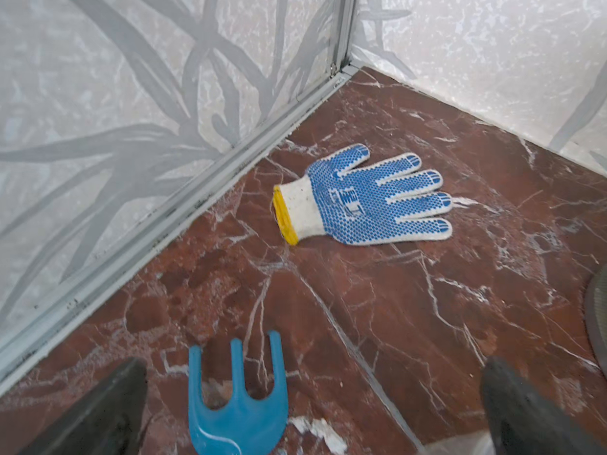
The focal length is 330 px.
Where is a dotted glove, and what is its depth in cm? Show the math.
Location: (370, 206)
Edges: (273, 196), (445, 193)
Span in pixels = √((445 − 273)² + (196 − 193)²) = 172 px
True span ≈ 21.2 cm
Depth = focal length × true span / span in pixels = 330 × 21.2 / 172 = 40.7 cm
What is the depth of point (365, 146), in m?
0.459
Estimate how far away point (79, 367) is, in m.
0.266
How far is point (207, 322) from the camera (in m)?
0.296
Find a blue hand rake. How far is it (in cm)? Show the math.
Location: (236, 434)
Edges: (189, 412), (288, 407)
Span in pixels = √((288 − 189)² + (412 − 407)²) = 99 px
True span ≈ 7.1 cm
Depth = focal length × true span / span in pixels = 330 × 7.1 / 99 = 23.7 cm
